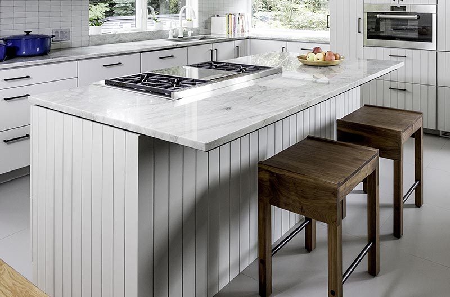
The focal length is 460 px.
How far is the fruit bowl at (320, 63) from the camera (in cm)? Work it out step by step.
Opposite edges: (296, 57), (343, 60)
Actual size ~ 29.1 cm
Apparent size = sqrt((343 - 296)**2 + (60 - 57)**2) = 47 px
Distance = focal length * actual size / apparent size = 460 * 29.1 / 47 = 284.8 cm
